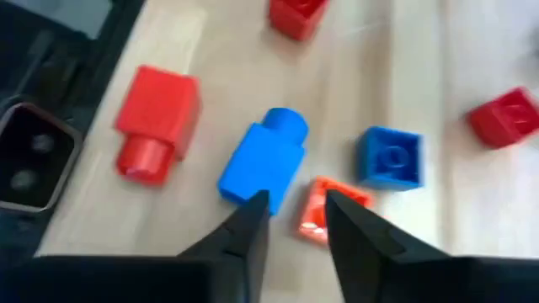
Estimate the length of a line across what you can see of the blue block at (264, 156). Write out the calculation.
Real span ≈ 3.2 cm
Opposite edges: (239, 144), (296, 173)
Span in pixels = √((296 − 239)² + (173 − 144)²) = 64 px
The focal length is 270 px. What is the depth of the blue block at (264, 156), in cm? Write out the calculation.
Distance = focal length × real span / span in pixels = 270 × 3.2 / 64 = 13.5 cm
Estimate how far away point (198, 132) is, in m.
0.17
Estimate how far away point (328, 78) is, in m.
0.19
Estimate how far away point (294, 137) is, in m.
0.15
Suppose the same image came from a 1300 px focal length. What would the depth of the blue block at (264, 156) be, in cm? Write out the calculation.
Distance = focal length × real span / span in pixels = 1300 × 3.2 / 64 = 65.0 cm
